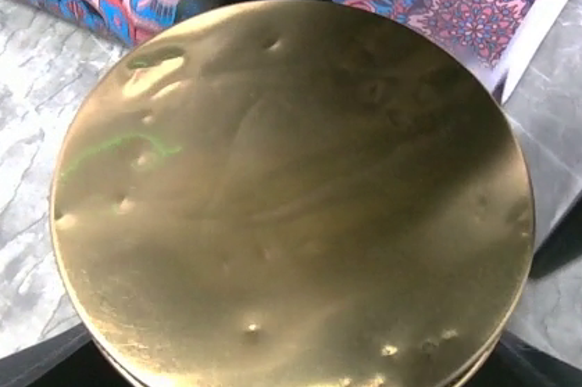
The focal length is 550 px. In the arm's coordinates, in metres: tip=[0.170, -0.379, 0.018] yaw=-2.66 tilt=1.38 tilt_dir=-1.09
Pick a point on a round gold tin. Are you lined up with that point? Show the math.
Round gold tin: at (295, 218)
Where the gripper would land if lowered vertically: (298, 313)
Gap right in the picture ≈ 0.002 m
Gap up in the picture ≈ -0.010 m (as if seen from straight overhead; perspective puts the point's pixel above the landing spot)
Picture right, in the arm's axes = (cos(yaw), sin(yaw)) = (cos(-2.66), sin(-2.66)) = (-0.886, -0.463)
Picture up, in the arm's axes = (-sin(yaw), cos(yaw)) = (0.463, -0.886)
Move = gap right · picture right + gap up · picture up = 0.002 · (-0.886, -0.463) + (-0.010) · (0.463, -0.886) = (-0.006, 0.008) m
New position = tip + move = (0.170, -0.379) + (-0.006, 0.008) = (0.164, -0.371) m
Distance to move = √((-0.006)² + 0.008²) = 0.010 m
Lined up (within 0.02 m)? 0.010 < 0.02, so yes
